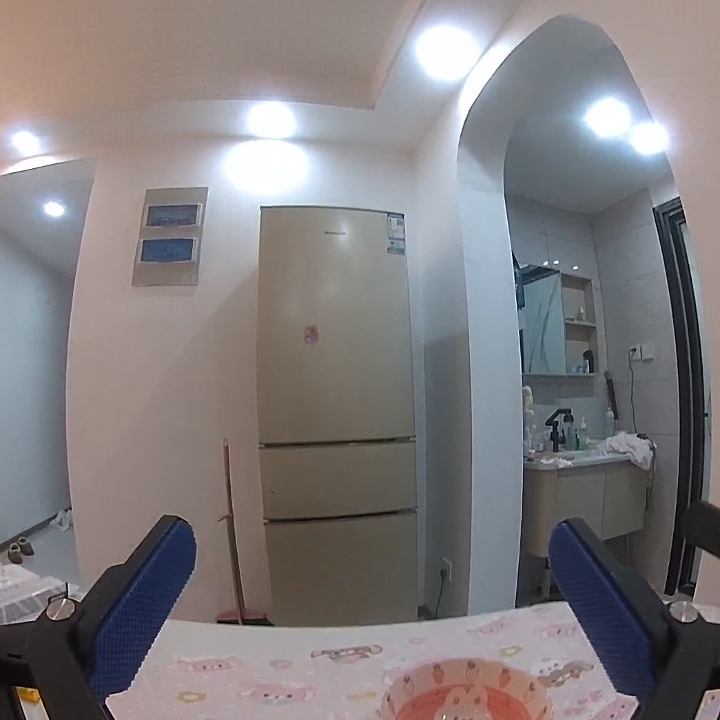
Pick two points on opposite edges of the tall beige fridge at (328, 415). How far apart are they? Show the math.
Real size ~ 51.5 cm
Edge pixels: (258, 418), (414, 412)
Size in pixels = sqrt((414 - 258)**2 + (418 - 412)**2) = 156 px
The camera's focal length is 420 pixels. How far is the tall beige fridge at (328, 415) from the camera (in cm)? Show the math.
Depth = focal length * real size / size in pixels = 420 * 51.5 / 156 = 138.7 cm
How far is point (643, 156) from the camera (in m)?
1.635
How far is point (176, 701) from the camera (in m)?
0.351
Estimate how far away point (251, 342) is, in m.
1.791
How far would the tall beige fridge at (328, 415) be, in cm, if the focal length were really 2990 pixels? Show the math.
Depth = focal length * real size / size in pixels = 2990 * 51.5 / 156 = 987.1 cm
